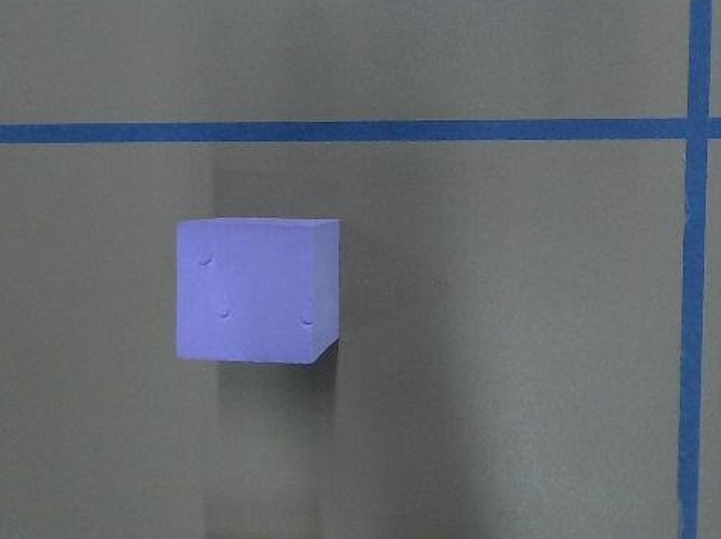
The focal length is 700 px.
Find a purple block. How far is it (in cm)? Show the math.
Pixel: (258, 277)
Edges: (258, 218), (258, 361)
Size in pixels = 361 - 218 = 143 px
Real size ≈ 6.2 cm
Depth = focal length * real size / size in pixels = 700 * 6.2 / 143 = 30.3 cm
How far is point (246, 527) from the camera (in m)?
0.37
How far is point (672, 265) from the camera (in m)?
0.34
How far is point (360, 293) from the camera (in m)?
0.36
